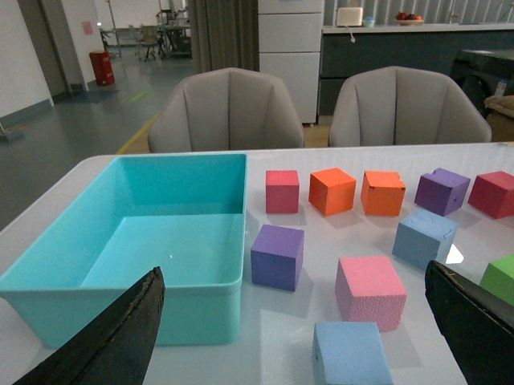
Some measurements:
fingertip plane to the mid-table blue block at (426, 234) ... 26.4cm
the mid-table blue block at (426, 234) horizontal side vs hand ... right
